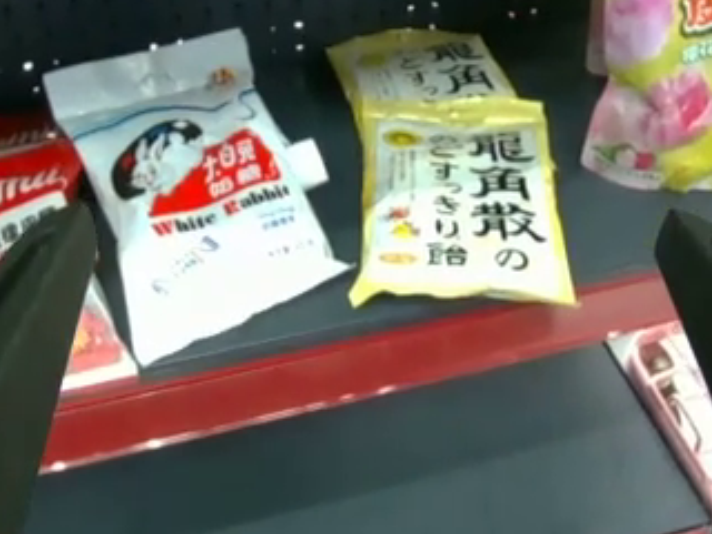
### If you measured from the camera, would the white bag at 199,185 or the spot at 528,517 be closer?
white bag at 199,185

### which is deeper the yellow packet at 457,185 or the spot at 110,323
yellow packet at 457,185

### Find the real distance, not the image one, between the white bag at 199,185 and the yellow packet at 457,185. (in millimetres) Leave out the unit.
166

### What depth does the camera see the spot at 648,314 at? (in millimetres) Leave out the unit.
485

